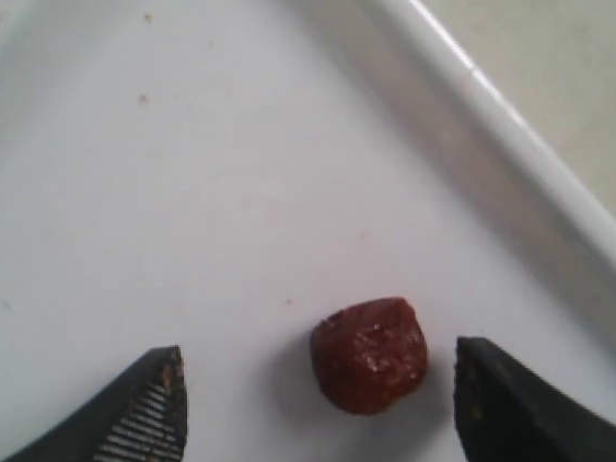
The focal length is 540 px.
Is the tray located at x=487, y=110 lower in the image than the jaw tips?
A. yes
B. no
B
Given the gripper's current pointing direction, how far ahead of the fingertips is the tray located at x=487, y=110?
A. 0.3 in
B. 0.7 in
B
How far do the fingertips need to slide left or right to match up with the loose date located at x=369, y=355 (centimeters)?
1.1 cm to the right
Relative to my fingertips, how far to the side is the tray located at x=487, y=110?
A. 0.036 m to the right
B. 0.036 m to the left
A
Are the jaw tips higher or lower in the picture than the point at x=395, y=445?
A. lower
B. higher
B
